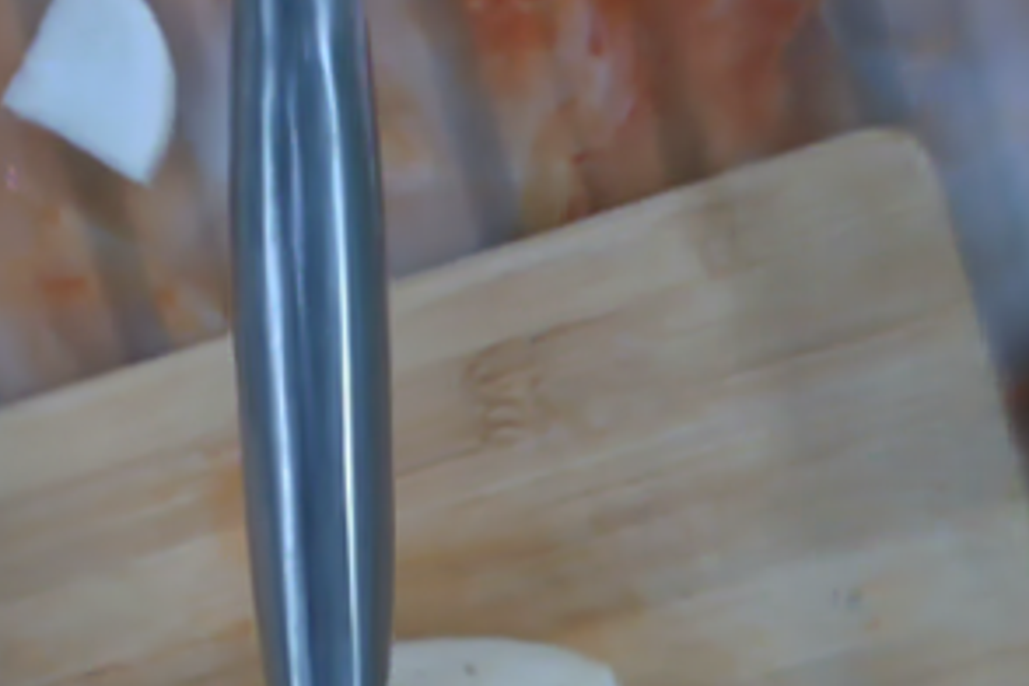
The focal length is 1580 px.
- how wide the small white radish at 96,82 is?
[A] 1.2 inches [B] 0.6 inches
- A
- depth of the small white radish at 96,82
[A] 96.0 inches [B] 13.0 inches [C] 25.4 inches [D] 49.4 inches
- B
